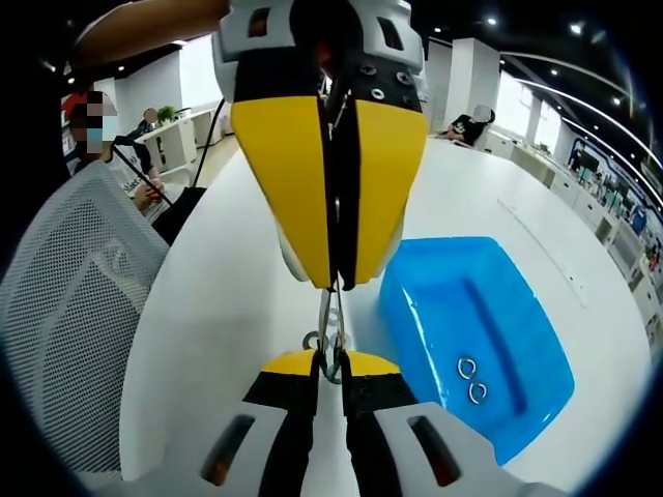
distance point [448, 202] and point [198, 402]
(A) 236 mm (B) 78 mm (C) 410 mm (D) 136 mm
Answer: (C) 410 mm
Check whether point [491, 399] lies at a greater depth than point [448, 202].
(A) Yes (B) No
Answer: (B) No
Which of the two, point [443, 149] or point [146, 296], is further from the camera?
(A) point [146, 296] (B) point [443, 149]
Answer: (B) point [443, 149]
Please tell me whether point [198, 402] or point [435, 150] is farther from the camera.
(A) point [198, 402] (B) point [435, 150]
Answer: (B) point [435, 150]
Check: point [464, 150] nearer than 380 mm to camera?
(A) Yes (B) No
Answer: (B) No
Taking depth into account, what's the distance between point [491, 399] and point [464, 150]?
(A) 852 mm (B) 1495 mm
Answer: (A) 852 mm
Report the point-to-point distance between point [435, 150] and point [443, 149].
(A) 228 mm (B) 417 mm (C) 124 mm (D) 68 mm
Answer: (D) 68 mm
